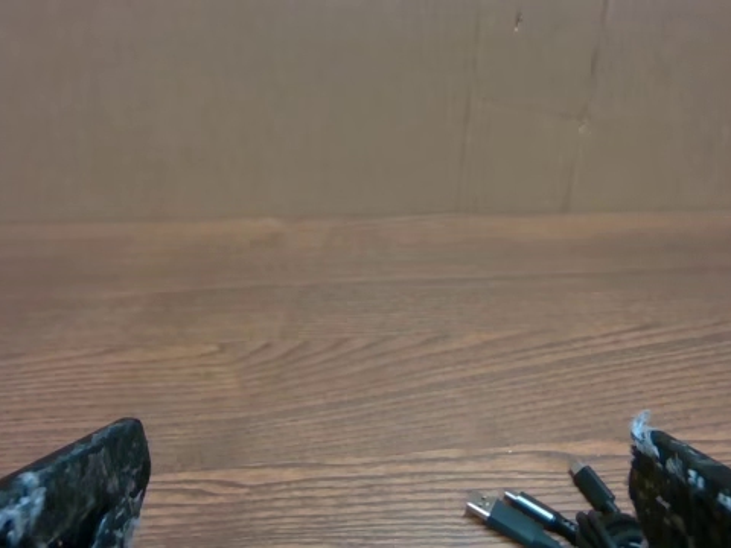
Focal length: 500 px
Between the point at 504,197 and the point at 142,469, which is at greater depth?
Answer: The point at 504,197 is further.
Is it the point at 218,32 or the point at 716,434 that's closer to the camera?
Answer: The point at 716,434, I think.
please estimate depth for the point at 389,131
Measure in mm.
Answer: The point at 389,131 sits about 585 millimetres away.
I'd like to know the distance between the point at 716,434 and the point at 389,131. Measure in mm.
Answer: It comes to 439 millimetres.
Please report the distance between the lens and the point at 116,244. Measure in mm.
Answer: 562 millimetres.
Estimate the camera's range to the point at 504,480. Measure in mm.
Answer: Roughly 286 millimetres.
